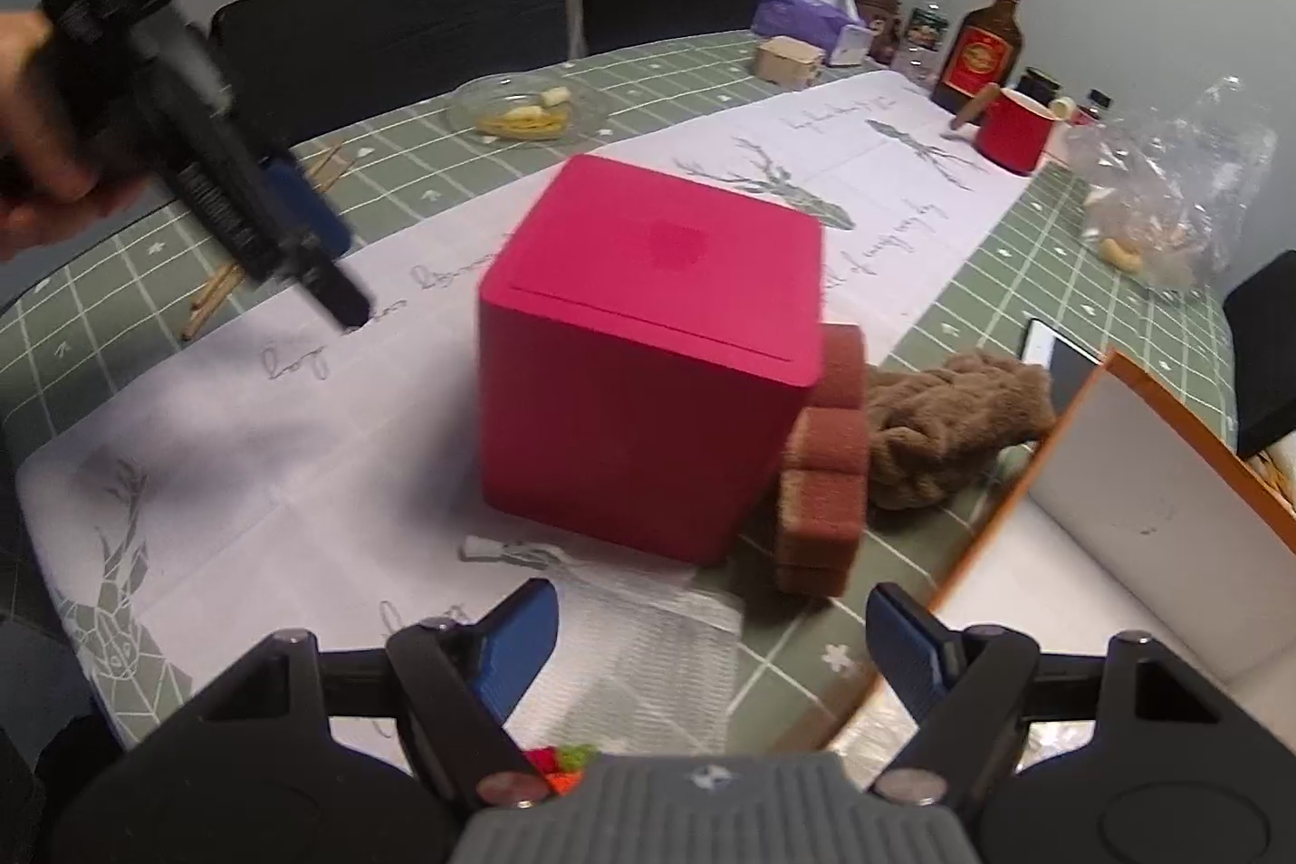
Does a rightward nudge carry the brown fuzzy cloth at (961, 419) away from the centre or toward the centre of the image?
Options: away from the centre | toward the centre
away from the centre
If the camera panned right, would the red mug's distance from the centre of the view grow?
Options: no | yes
no
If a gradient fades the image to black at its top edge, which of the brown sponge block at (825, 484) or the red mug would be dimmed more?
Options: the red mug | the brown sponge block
the red mug
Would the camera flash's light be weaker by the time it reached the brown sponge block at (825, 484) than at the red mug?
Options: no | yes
no
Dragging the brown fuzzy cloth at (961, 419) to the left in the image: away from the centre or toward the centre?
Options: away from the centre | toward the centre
toward the centre
